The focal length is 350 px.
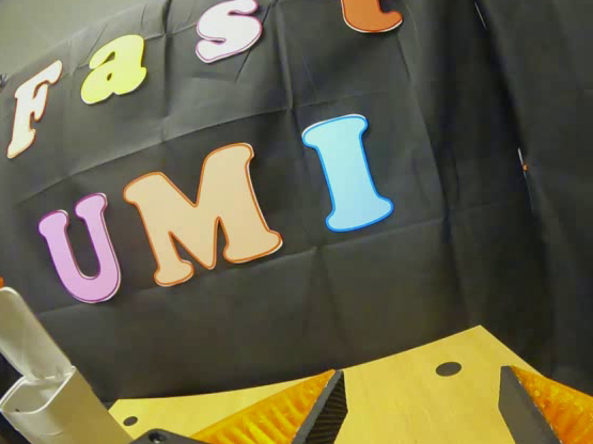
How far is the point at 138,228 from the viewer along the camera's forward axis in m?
0.85

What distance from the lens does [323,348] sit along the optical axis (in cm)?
80.6

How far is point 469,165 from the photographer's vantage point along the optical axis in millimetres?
831

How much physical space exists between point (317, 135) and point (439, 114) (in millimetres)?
327

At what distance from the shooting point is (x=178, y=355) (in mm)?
819

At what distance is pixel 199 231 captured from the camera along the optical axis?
2.752 feet

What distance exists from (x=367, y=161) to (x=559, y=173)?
1.622ft

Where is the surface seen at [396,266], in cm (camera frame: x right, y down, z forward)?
(23.9, 11.9, 81.1)

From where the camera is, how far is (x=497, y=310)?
80.1 centimetres

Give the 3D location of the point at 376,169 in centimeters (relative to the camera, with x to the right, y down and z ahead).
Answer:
(19.2, -15.0, 84.1)

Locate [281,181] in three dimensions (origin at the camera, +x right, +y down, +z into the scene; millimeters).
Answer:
(-39, -109, 845)

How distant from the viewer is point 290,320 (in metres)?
0.81

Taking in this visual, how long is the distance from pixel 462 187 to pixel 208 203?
63.7cm

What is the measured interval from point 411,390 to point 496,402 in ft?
0.57

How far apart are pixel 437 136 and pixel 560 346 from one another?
0.81m

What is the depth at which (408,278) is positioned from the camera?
2.650 feet

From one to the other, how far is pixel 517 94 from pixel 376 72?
0.40m

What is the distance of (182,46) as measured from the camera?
0.91 m
